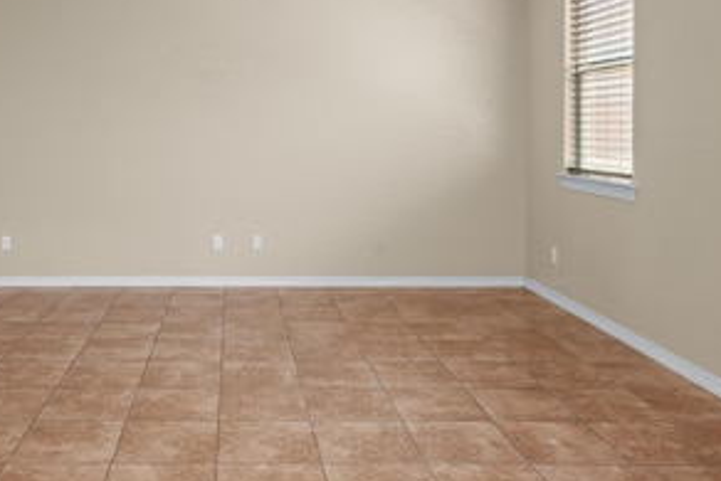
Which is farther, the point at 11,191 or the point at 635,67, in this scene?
the point at 11,191

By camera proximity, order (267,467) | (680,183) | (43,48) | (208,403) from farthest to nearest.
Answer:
(43,48)
(680,183)
(208,403)
(267,467)

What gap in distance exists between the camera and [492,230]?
6.38 metres

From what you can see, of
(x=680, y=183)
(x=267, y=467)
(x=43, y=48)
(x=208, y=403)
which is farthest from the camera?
(x=43, y=48)

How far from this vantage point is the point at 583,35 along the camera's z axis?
5.40 m

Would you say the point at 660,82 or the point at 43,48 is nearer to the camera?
the point at 660,82

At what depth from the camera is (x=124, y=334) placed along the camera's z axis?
464 cm

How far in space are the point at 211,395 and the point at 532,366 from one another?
1812 millimetres

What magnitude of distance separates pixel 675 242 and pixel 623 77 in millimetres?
1161

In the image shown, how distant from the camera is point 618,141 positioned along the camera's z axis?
16.5ft

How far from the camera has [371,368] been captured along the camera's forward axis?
13.9ft

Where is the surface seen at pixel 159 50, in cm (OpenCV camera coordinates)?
(-164, -154, 568)

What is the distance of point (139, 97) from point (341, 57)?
66.8 inches

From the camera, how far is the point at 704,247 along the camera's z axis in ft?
13.5

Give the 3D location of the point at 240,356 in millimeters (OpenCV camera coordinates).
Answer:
(-711, 652, 4308)

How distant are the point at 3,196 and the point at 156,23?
74.4 inches

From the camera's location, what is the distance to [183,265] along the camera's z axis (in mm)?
5970

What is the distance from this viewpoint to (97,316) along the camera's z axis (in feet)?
16.5

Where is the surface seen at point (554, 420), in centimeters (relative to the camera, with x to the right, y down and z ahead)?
(83, 78, 366)

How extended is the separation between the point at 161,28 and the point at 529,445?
4110 mm

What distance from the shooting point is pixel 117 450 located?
3026mm

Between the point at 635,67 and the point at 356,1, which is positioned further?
the point at 356,1

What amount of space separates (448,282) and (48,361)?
3364 millimetres
